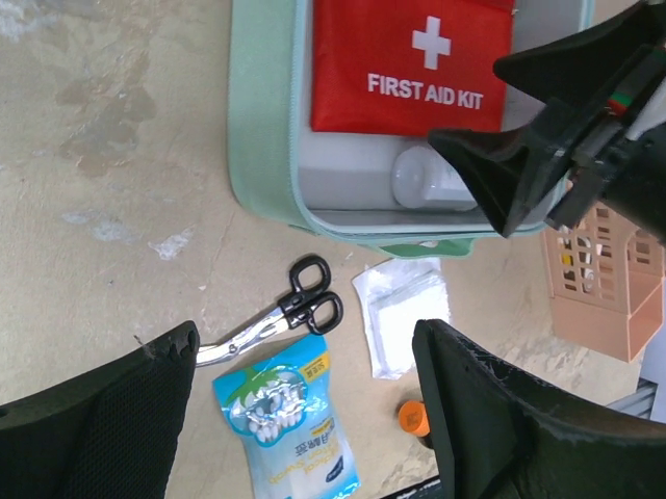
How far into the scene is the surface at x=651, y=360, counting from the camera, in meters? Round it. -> Roughly 0.78m
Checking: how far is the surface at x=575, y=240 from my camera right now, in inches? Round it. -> Roughly 19in
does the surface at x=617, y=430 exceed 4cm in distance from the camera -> Yep
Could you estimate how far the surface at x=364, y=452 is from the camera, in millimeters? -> Roughly 406mm
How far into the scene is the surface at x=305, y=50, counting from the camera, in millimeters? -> Roughly 291mm
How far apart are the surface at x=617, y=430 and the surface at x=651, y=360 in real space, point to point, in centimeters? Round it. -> Roughly 91cm
